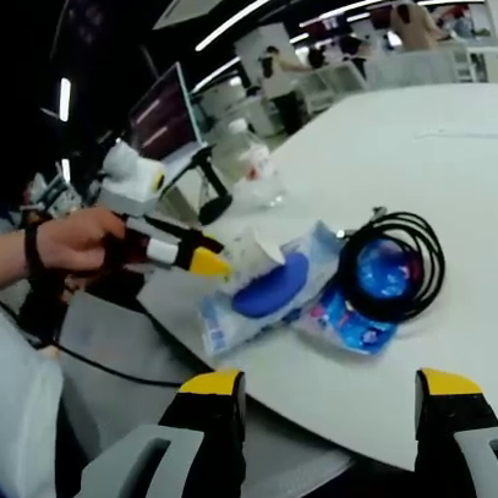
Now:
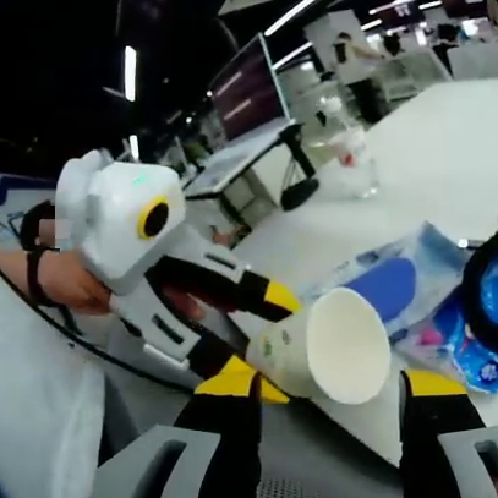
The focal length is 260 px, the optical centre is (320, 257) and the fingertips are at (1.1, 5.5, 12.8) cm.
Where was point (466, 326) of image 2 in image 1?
[347, 301]
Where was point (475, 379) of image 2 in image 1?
[357, 344]
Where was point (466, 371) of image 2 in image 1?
[348, 338]
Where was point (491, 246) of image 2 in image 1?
[364, 233]
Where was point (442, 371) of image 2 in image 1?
[324, 339]
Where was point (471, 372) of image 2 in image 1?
[353, 338]
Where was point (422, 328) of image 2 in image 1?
[311, 307]
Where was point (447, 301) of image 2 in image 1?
[330, 283]
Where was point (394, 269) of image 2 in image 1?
[291, 262]
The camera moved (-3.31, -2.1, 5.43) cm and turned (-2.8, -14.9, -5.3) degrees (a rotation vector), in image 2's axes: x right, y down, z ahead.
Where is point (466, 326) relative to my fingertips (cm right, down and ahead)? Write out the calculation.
Same point in image 1: (347, 301)
Lens distortion: too large to triangulate
Estimated depth ≈ 18.2 cm
Right of the camera ≈ 11.8 cm
Down from the camera ≈ 5.5 cm
From the fingertips = (right, down, depth) − fingertips = (11.8, 5.5, 18.2) − (1.1, 5.5, 12.8) = (10.7, 0.0, 5.4) cm
Would the fingertips close on that exact spot? no
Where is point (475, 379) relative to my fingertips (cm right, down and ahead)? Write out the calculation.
Same point in image 1: (357, 344)
Lens distortion: too large to triangulate
Estimated depth ≈ 15.2 cm
Right of the camera ≈ 11.4 cm
Down from the camera ≈ 9.0 cm
From the fingertips = (right, down, depth) − fingertips = (11.4, 9.0, 15.2) − (1.1, 5.5, 12.8) = (10.3, 3.5, 2.4) cm
Would the fingertips close on that exact spot? no
